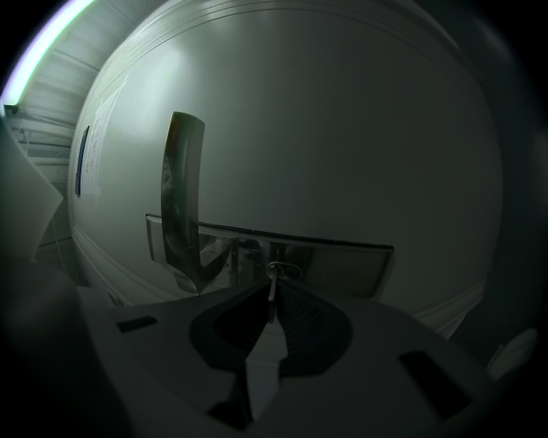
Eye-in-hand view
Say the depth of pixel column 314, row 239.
Approx. 12.1 centimeters.
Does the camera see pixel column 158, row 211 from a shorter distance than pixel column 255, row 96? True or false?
False.
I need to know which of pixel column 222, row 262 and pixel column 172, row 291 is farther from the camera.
Pixel column 172, row 291.
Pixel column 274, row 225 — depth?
Approx. 12.4 centimeters.
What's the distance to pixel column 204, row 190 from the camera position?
Approx. 12.8 centimeters.
